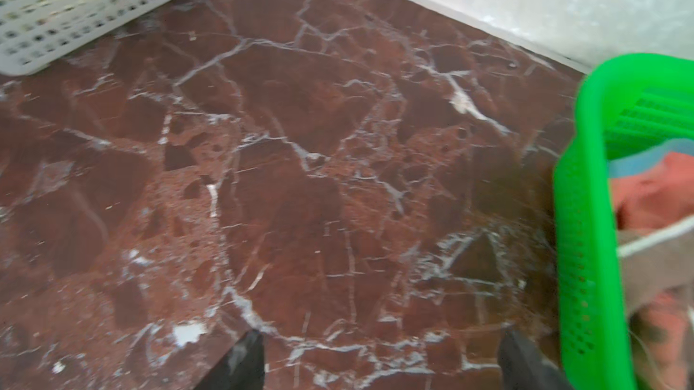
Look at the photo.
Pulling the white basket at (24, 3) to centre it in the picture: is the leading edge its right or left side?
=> right
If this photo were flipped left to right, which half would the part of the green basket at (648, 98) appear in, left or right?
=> left
